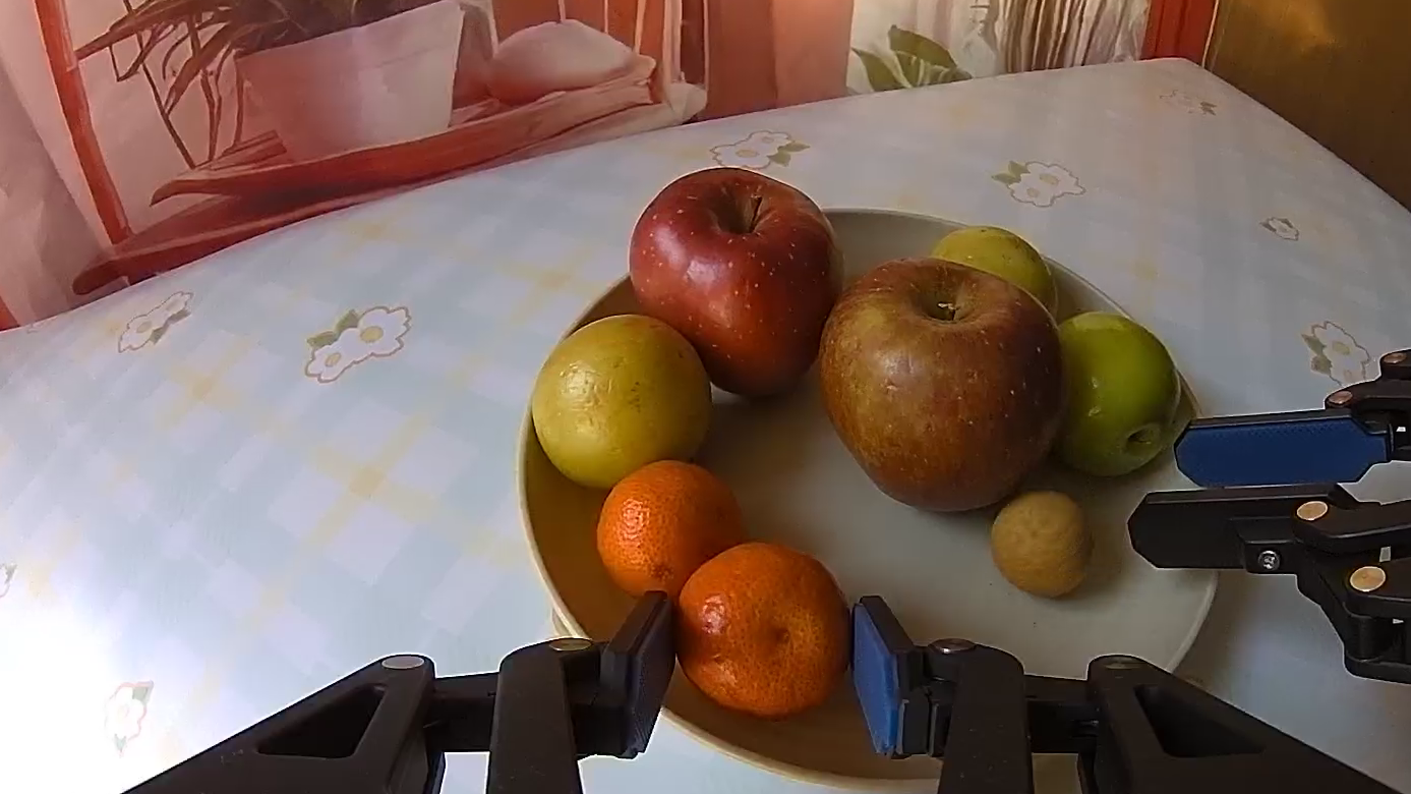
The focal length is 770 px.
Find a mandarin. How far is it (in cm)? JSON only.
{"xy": [668, 516], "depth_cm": 16.9}
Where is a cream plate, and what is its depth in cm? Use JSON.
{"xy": [781, 456], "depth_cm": 22.0}
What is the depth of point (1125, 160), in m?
0.351
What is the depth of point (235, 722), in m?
0.165
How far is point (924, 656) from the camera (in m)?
0.114
